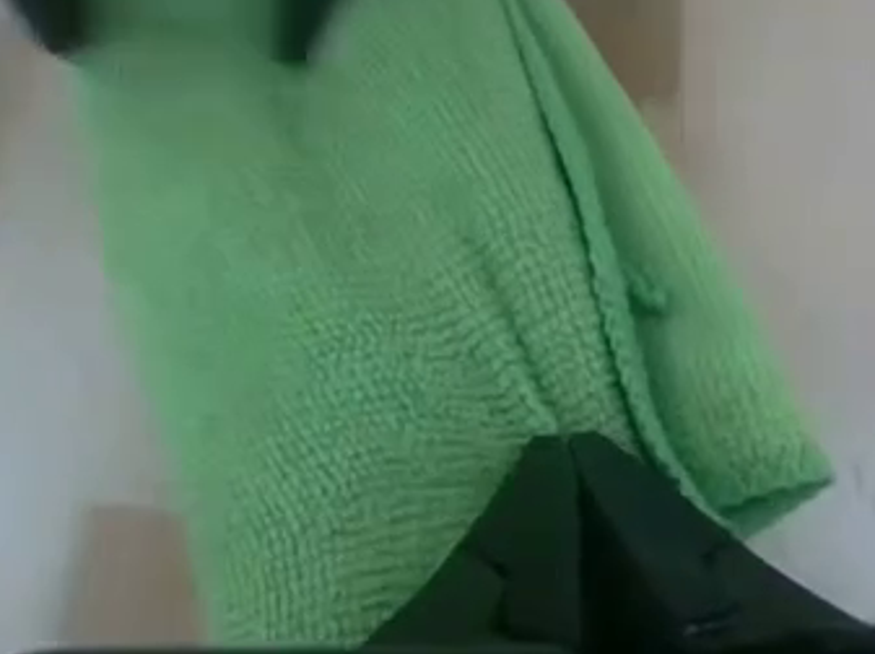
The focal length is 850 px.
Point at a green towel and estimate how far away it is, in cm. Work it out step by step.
Location: (424, 289)
Edge pixels: (118, 292), (650, 140)
Apparent size = √((650 - 118)² + (292 - 140)²) = 553 px
True size ≈ 8.7 cm
Depth = focal length × true size / apparent size = 850 × 8.7 / 553 = 13.4 cm
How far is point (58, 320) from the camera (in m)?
0.137
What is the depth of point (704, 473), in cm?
11.2
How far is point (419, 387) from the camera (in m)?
0.119
